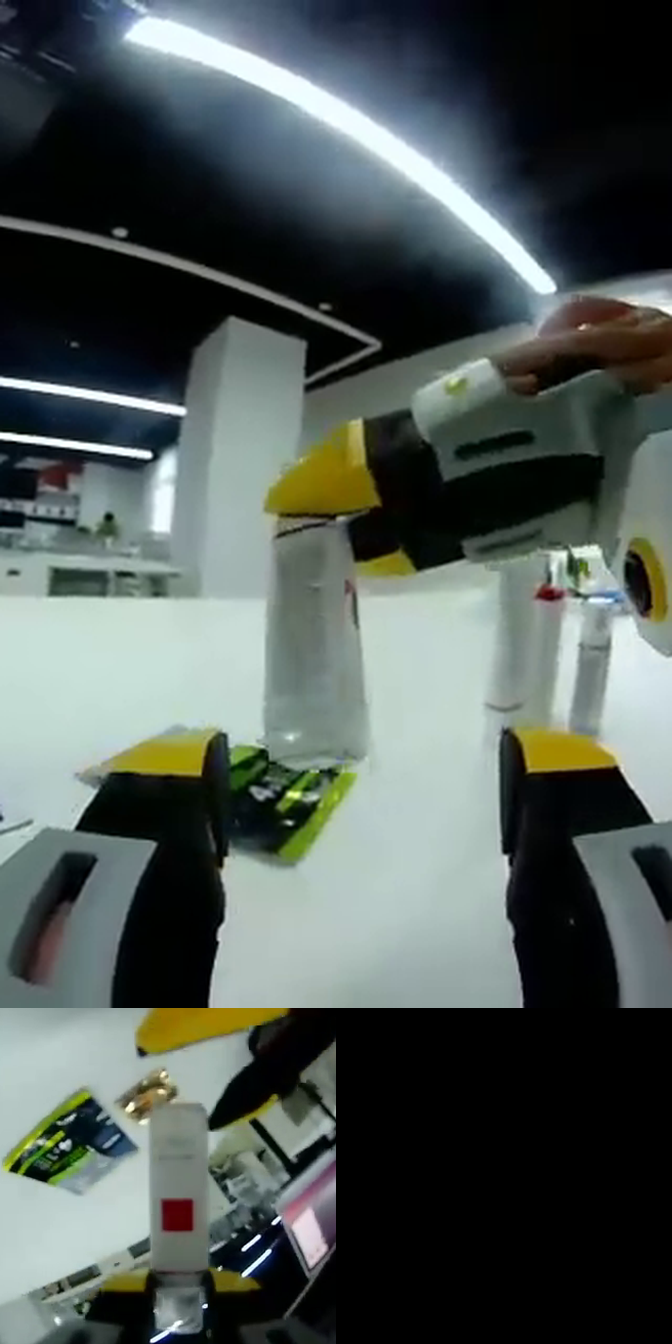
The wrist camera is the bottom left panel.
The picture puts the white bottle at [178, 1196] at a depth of ten centimetres.
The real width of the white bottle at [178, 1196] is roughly three centimetres.
